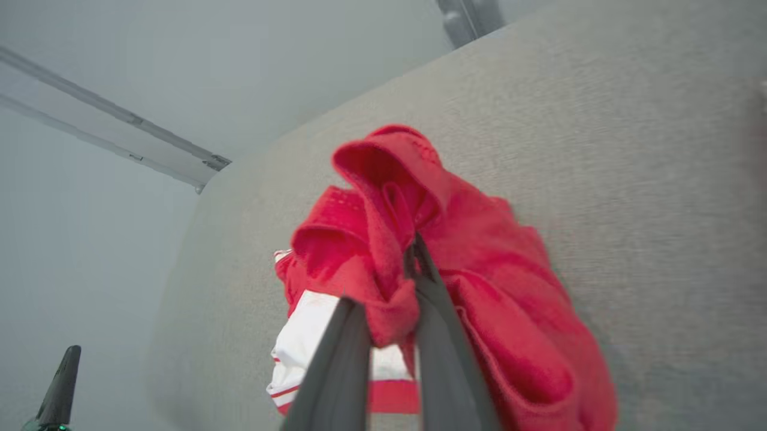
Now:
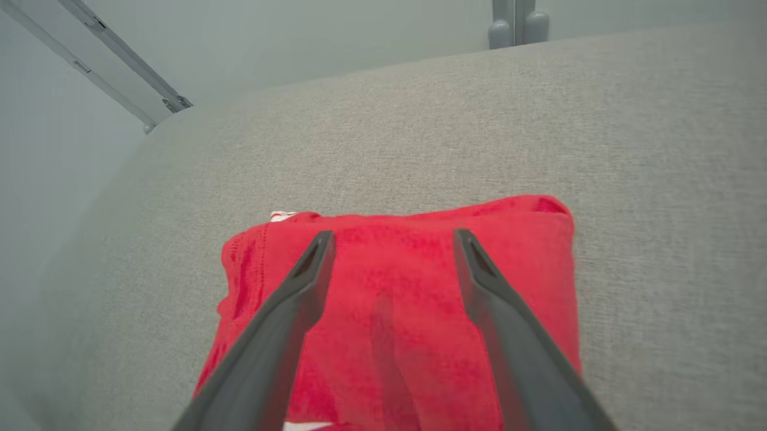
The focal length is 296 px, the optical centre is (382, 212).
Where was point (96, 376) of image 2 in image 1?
[205, 385]
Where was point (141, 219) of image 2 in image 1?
[207, 271]
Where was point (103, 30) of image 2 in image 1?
[141, 122]
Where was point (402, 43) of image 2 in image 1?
[374, 59]
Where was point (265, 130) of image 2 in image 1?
[272, 183]
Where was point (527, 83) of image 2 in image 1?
[441, 101]
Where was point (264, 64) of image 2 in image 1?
[269, 111]
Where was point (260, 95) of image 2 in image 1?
[265, 151]
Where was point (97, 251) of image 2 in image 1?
[185, 300]
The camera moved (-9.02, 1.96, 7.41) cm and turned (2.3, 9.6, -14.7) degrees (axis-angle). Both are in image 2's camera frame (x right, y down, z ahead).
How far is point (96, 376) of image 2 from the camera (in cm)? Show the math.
Same point in image 1: (205, 385)
Lens distortion: too large to triangulate
Depth ≈ 26.9 cm
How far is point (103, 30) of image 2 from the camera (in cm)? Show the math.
Same point in image 1: (141, 122)
Lens distortion: too large to triangulate
Depth ≈ 76.7 cm
